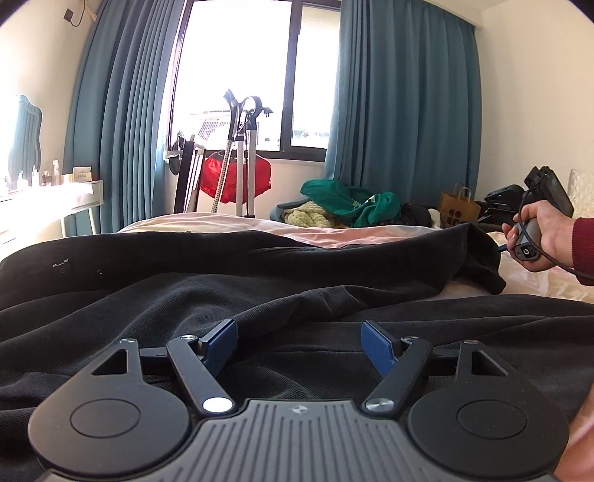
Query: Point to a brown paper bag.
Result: (458, 209)
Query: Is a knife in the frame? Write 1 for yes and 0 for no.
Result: 0
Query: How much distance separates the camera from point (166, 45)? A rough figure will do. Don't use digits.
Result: one hundred thirty centimetres
